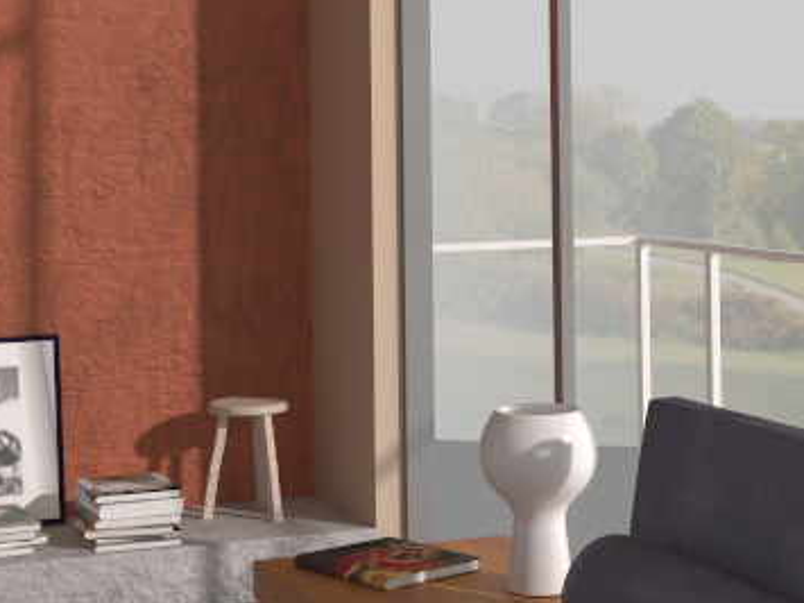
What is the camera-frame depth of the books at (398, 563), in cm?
399.4
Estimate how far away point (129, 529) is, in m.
5.712
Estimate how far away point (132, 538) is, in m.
5.733
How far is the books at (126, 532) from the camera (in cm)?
574.8
